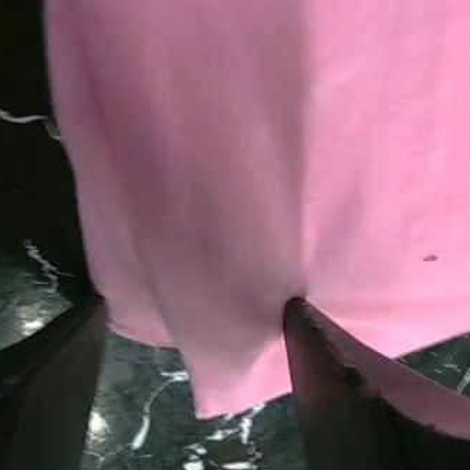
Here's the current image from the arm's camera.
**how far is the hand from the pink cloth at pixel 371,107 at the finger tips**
It's 7.0 cm.

